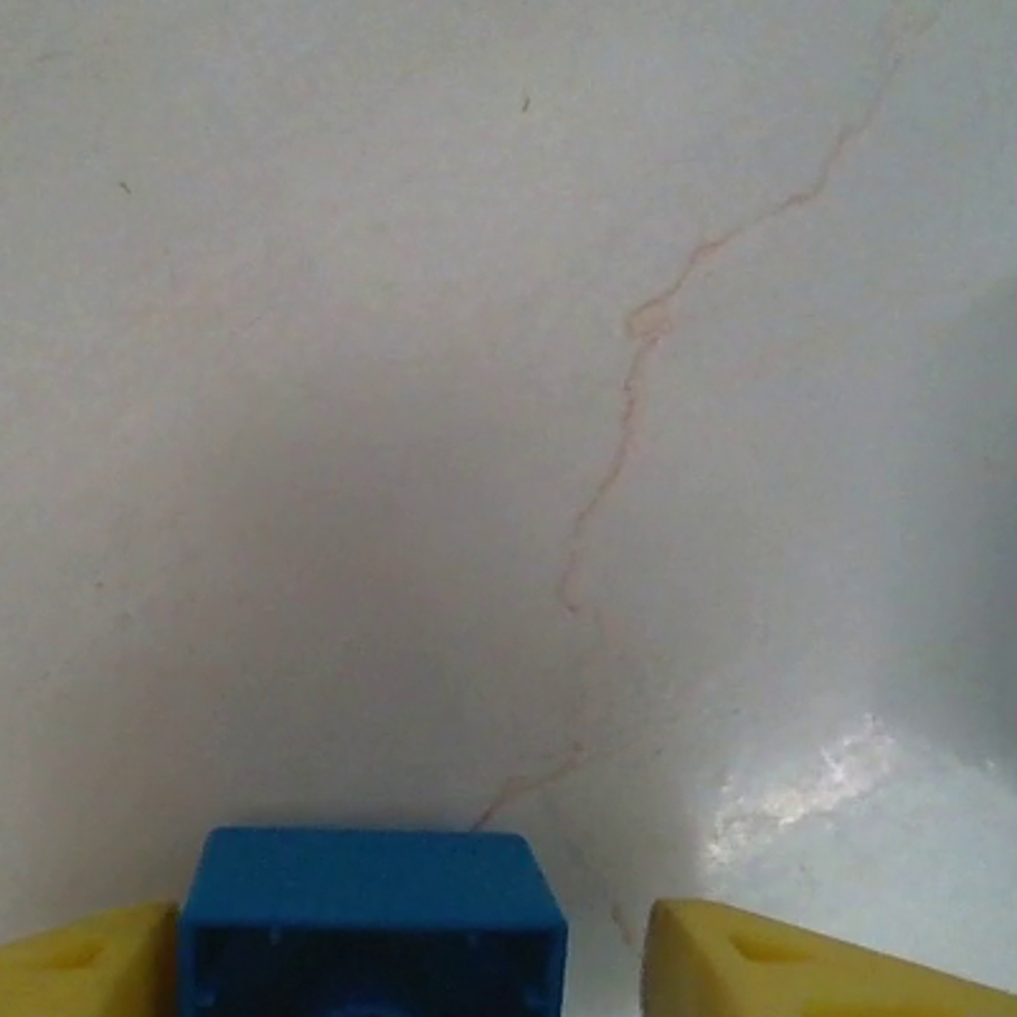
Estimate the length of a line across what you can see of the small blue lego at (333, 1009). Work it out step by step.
Real size ≈ 3.1 cm
Edges: (178, 1009), (561, 1009)
Apparent size = 561 − 178 = 383 px
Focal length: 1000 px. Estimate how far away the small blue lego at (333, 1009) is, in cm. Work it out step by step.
Depth = focal length × real size / apparent size = 1000 × 3.1 / 383 = 8.1 cm
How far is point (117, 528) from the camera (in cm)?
9.9
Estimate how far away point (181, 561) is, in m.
0.099
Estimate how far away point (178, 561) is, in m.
0.099
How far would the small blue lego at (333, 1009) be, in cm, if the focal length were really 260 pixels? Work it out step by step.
Depth = focal length × real size / apparent size = 260 × 3.1 / 383 = 2.1 cm
